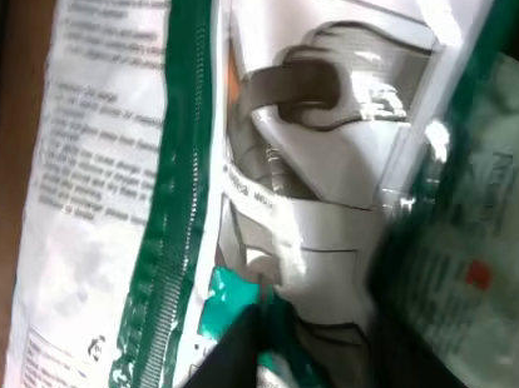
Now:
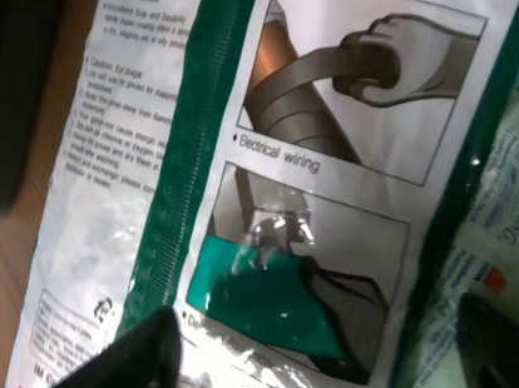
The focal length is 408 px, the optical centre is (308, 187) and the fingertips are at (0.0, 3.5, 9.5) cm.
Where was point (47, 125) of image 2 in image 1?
[3, 170]
